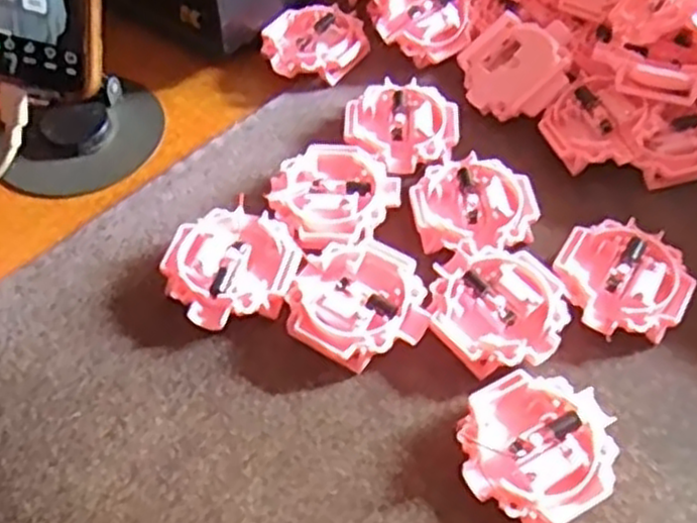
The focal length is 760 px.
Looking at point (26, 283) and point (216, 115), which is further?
point (216, 115)

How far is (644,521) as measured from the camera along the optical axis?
0.26 m

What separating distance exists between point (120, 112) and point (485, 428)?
24.1 cm

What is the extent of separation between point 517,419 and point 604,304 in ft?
0.20

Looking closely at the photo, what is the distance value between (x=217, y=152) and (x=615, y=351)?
0.20m

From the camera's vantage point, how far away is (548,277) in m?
0.30

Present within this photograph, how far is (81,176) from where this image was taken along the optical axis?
1.199 feet

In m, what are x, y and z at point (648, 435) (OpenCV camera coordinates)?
(0.110, 0.064, 0.276)

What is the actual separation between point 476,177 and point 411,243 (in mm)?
42

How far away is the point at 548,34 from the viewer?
0.37 m

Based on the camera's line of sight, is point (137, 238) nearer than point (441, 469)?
No

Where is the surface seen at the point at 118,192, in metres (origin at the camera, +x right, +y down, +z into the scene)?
(-0.106, -0.032, 0.357)

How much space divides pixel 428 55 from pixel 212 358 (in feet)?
0.64

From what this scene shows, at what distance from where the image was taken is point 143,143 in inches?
14.81

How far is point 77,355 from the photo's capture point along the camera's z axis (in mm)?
300

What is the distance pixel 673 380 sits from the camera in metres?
0.29

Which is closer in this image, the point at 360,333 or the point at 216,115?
the point at 360,333

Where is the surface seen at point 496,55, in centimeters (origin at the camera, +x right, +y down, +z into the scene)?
(7.4, -10.3, 37.8)

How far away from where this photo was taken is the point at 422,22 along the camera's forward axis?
0.39 meters

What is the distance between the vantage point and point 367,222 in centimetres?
32.2

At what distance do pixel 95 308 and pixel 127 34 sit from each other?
17.2 cm

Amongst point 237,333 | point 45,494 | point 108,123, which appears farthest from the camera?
point 108,123

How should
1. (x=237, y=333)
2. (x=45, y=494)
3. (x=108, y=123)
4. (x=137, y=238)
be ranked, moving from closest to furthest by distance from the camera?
(x=45, y=494), (x=237, y=333), (x=137, y=238), (x=108, y=123)
